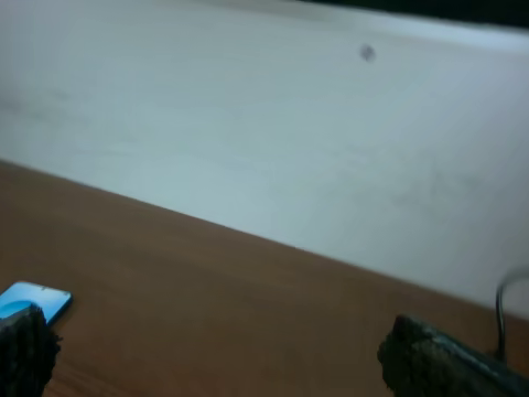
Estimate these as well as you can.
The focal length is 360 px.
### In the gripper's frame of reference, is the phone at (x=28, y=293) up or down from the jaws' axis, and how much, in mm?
201 millimetres down.

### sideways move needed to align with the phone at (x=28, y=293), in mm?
225 millimetres left.

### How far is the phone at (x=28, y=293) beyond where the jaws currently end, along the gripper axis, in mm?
254 millimetres.

